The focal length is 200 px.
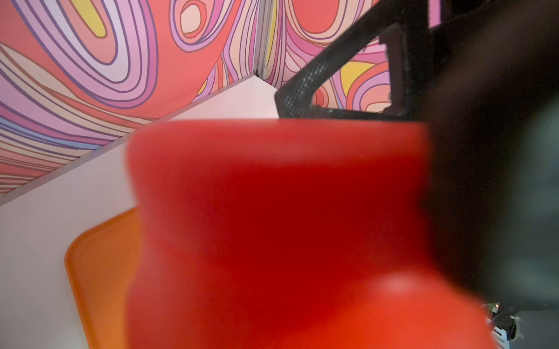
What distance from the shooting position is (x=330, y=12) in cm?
54.2

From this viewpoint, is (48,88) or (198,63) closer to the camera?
(48,88)

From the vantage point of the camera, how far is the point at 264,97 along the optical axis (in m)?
0.66

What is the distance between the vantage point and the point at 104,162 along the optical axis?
1.325 ft

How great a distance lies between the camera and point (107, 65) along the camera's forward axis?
0.38 metres

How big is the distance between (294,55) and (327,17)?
15.2 cm

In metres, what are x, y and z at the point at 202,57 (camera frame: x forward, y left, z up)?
(0.547, 0.219, 0.300)

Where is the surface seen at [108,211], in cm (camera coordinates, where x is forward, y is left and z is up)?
(35.1, 30.9, -6.7)

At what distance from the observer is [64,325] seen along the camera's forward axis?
258mm

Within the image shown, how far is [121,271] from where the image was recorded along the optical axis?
0.30 meters

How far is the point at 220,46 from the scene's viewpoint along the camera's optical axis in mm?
582

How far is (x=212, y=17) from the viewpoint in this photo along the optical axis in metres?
0.51

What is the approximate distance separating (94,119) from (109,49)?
13.6cm

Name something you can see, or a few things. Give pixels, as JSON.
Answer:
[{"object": "lid", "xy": [272, 226]}]

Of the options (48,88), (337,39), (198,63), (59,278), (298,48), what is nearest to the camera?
(337,39)

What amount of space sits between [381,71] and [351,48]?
1.858ft

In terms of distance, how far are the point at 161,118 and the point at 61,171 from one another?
22.4 centimetres
